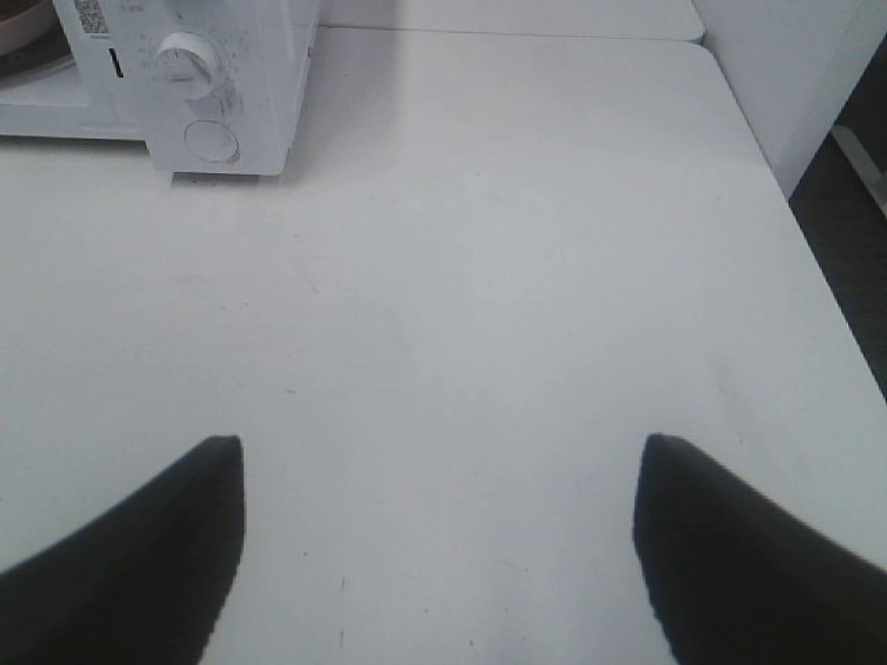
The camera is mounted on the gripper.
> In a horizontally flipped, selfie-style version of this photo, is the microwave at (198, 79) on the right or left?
Right
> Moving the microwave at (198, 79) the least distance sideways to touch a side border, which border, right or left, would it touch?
Left
